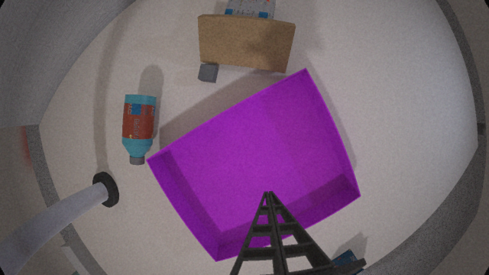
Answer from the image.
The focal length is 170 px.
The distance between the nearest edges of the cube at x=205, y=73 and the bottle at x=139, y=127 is 3.3 inches.
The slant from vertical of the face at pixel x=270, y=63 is 45°.
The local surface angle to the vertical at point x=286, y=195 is 90°.
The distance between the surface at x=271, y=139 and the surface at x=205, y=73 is 5.9 inches.
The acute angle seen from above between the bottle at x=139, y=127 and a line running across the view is 83°.
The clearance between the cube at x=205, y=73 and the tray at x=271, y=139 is 2.2 inches.
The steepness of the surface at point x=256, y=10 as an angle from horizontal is 0°.
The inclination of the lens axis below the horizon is 83°.
